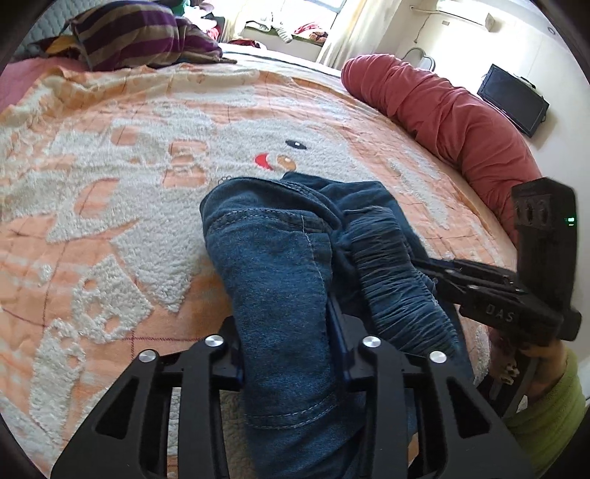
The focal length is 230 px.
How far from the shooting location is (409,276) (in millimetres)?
124

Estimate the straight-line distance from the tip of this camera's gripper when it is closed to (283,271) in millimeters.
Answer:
33

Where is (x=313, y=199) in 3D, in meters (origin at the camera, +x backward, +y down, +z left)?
(-0.148, -0.029, -0.014)

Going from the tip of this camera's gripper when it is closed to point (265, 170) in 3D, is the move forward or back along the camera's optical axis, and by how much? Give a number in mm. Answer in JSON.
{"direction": "forward", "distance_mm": 113}

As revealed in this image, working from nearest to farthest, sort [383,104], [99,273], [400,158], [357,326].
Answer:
[357,326], [99,273], [400,158], [383,104]

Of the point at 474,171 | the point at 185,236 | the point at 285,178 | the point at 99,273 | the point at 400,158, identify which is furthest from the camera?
the point at 474,171

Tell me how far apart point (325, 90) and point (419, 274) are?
0.723 meters

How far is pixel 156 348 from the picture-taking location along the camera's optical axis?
0.102 m

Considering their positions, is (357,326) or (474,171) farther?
(474,171)

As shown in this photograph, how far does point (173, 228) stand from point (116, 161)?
0.132 m

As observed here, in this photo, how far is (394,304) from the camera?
0.117 m

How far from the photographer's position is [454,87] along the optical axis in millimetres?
492

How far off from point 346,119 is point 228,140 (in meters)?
0.363

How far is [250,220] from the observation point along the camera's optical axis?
0.117 metres

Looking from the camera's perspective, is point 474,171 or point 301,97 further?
point 474,171

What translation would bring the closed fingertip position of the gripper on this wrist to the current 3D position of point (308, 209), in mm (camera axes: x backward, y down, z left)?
(-13, -56, -10)

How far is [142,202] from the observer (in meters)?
0.164

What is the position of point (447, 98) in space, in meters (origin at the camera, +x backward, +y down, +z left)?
(-0.492, -0.467, -0.500)

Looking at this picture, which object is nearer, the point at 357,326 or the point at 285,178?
the point at 357,326

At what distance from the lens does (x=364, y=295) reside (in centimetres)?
12.7

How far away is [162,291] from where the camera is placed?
12.5 centimetres

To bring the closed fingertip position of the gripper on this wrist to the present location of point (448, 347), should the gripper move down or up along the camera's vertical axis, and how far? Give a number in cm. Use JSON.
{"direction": "down", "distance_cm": 2.5}

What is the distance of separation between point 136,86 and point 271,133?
1.013ft

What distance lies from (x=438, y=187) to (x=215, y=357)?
522mm

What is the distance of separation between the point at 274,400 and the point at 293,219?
0.298 feet

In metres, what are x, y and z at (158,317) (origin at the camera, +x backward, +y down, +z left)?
(-0.114, 0.045, 0.081)

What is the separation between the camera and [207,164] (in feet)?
0.731
